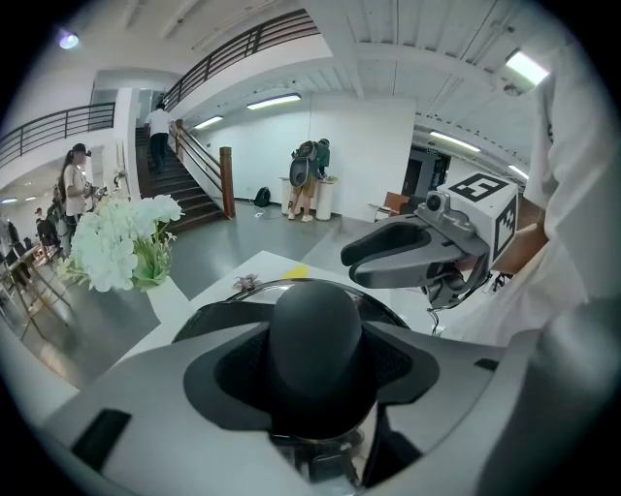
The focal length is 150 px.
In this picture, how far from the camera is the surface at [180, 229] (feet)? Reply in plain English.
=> 5.9 ft or so.
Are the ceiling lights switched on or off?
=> The ceiling lights are switched on.
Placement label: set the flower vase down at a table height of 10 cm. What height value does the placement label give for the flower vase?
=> 10 cm
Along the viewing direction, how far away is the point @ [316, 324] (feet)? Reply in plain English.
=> Roughly 0.3 ft from the viewpoint.
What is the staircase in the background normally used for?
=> Moving between floors
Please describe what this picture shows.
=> A wide-angle view from a gripper shows a white table with pale flowers, a second gripper bearing black-and-white markers, and a large room with a staircase and several people.
